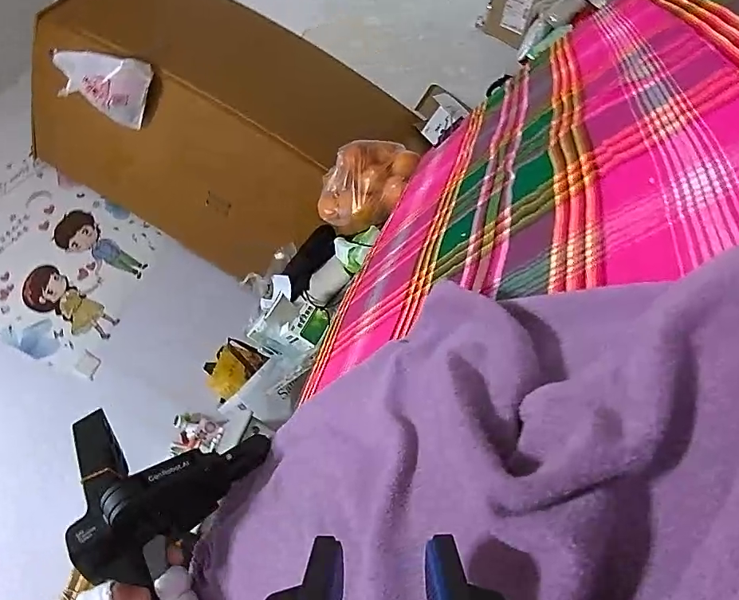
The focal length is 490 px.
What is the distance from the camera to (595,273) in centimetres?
18.0

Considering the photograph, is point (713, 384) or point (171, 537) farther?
point (171, 537)

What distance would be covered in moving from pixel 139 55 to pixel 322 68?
2.139 ft

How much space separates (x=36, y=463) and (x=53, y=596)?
0.483 meters

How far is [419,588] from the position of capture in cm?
14.4

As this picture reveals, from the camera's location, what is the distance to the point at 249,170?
1554 mm

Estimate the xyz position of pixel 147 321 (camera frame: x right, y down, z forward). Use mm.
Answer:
(-889, 49, 1837)

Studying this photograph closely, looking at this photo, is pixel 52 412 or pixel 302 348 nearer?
pixel 302 348

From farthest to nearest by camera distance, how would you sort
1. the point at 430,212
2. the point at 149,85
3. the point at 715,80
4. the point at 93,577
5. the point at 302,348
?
the point at 149,85 → the point at 302,348 → the point at 430,212 → the point at 93,577 → the point at 715,80

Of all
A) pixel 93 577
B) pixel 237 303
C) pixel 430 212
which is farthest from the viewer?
pixel 237 303

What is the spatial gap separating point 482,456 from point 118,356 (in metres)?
1.890

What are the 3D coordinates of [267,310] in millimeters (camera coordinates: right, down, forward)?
(-266, 22, 1270)

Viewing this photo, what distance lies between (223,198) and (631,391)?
174.7 centimetres

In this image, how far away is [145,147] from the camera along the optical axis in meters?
1.594

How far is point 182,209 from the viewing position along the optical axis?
183.4cm

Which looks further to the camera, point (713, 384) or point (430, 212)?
point (430, 212)

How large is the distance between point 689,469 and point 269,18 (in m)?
2.021

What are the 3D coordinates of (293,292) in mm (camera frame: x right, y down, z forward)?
(-199, -24, 1292)

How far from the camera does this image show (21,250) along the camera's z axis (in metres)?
1.676

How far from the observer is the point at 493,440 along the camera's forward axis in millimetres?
137

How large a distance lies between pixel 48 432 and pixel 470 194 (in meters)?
1.744

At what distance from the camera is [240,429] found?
1.409 m

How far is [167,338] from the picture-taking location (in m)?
1.845
